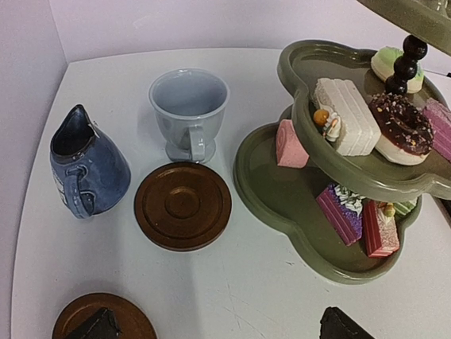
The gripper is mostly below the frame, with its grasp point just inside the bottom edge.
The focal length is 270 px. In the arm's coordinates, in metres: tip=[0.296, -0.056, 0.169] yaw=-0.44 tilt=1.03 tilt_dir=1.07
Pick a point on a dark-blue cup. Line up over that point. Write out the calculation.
Dark-blue cup: at (90, 166)
Where the gripper would land: (204, 336)
Offset right in the picture: about -0.122 m
Offset up in the picture: about 0.144 m
Picture right, in the arm's axes = (cos(yaw), sin(yaw)) = (cos(-0.44), sin(-0.44)) = (0.905, -0.426)
Picture up, in the arm's axes = (-sin(yaw), cos(yaw)) = (0.426, 0.905)
Move = offset right * picture right + offset up * picture up = -0.122 * (0.905, -0.426) + 0.144 * (0.426, 0.905) = (-0.049, 0.182) m
Target = tip + move = (0.296, -0.056) + (-0.049, 0.182) = (0.247, 0.126) m
Distance to move = sqrt((-0.049)^2 + 0.182^2) = 0.188 m
Lined up before moving (within 0.02 m)? 0.188 >= 0.02, so no
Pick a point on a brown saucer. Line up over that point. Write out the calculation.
Brown saucer: at (183, 202)
Where the gripper would land: (204, 336)
Offset right in the picture: about -0.028 m
Offset up in the picture: about 0.144 m
Picture right, in the arm's axes = (cos(yaw), sin(yaw)) = (cos(-0.44), sin(-0.44)) = (0.905, -0.426)
Picture up, in the arm's axes = (-sin(yaw), cos(yaw)) = (0.426, 0.905)
Move = offset right * picture right + offset up * picture up = -0.028 * (0.905, -0.426) + 0.144 * (0.426, 0.905) = (0.036, 0.142) m
Target = tip + move = (0.296, -0.056) + (0.036, 0.142) = (0.332, 0.086) m
Distance to move = sqrt(0.036^2 + 0.142^2) = 0.146 m
Lined up before moving (within 0.02 m)? 0.146 >= 0.02, so no
